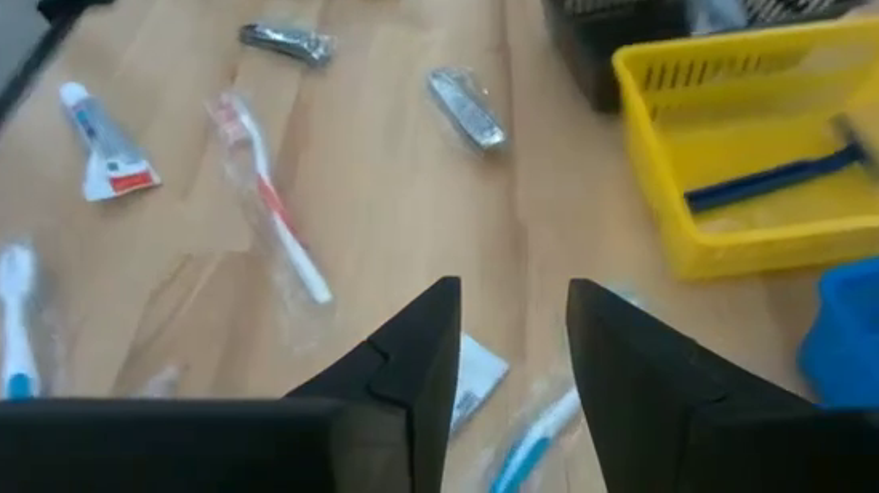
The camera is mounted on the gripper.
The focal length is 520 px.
The lateral shift required before the jaws line up with the blue-and-white toothbrush at pixel column 18, row 258 is 24 centimeters to the left.
The lateral shift required before the jaws line up with the yellow bin at pixel column 732, row 98 is 13 centimeters to the right.
Along the gripper's pointing direction, the yellow bin at pixel column 732, row 98 lies ahead of the fingertips by 18 centimeters.
Measured along the approach axis, the fingertips are short of the blue-and-white toothbrush at pixel column 18, row 258 by 13 centimeters.
